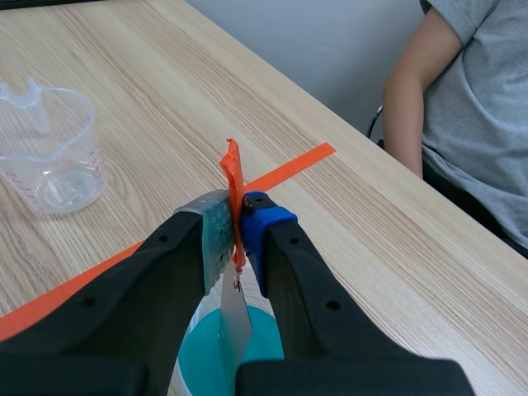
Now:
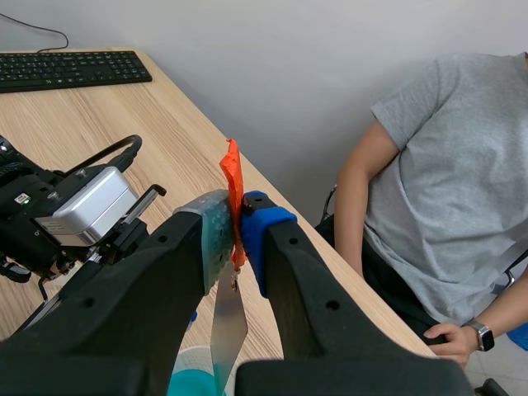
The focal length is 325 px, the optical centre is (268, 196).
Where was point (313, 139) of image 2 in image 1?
[349, 59]
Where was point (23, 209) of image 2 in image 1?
out of view
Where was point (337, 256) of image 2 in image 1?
[399, 171]
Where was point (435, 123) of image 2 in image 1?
out of view
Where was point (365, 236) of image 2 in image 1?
[424, 157]
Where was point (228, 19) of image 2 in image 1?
out of view
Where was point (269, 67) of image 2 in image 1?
out of view
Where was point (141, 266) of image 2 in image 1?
on the gripper
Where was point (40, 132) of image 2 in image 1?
[22, 50]
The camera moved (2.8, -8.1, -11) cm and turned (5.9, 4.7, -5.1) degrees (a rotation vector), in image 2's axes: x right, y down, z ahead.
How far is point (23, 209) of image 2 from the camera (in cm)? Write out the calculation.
Match in image 1: out of view, so can't triangulate
Depth by eye ≈ 22.9 cm
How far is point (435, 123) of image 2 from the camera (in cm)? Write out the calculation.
Match in image 1: out of view, so can't triangulate
Depth by eye ≈ 71.7 cm
